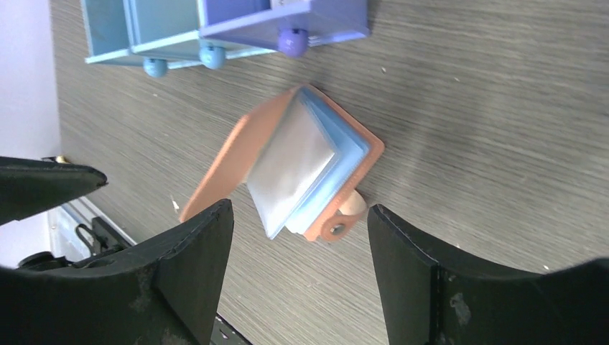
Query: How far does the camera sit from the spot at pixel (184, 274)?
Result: approx. 8.9 centimetres
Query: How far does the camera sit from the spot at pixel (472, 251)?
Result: approx. 19.1 centimetres
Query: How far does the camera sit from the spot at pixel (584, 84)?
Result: approx. 14.7 centimetres
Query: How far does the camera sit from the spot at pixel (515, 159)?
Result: approx. 16.8 centimetres
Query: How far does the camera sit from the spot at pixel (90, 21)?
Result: approx. 25.5 centimetres
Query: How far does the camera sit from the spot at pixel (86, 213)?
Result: approx. 51.7 centimetres
